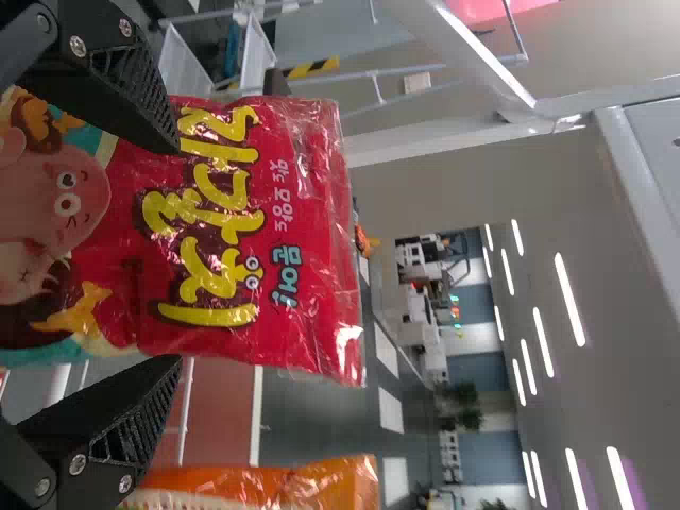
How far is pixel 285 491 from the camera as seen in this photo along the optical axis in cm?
18.3

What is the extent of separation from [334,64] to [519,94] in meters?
2.04

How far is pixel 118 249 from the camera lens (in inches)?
7.04

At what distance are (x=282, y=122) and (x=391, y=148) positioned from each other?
0.228 ft

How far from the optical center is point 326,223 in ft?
0.71

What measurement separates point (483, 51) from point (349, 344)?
16.5 centimetres

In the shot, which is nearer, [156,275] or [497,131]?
[156,275]

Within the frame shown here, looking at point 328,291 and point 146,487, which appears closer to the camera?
point 146,487

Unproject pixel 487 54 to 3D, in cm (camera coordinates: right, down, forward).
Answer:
(7.3, -10.2, 21.4)

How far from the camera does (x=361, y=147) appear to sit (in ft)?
0.87

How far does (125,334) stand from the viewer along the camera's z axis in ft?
0.62

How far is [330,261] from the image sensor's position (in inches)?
8.37

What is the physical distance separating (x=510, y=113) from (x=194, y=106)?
17.7 cm

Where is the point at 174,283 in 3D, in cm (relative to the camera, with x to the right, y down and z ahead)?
(-7.4, 1.3, 18.3)

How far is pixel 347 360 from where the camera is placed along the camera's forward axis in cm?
21.1

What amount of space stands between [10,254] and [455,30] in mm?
218

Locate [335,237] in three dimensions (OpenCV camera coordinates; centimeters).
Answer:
(-0.5, -0.8, 22.0)

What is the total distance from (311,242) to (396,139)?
3.77 inches

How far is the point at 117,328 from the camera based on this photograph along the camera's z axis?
7.40 inches

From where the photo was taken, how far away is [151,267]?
18.2 cm

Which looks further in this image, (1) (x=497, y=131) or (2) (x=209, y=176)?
(1) (x=497, y=131)
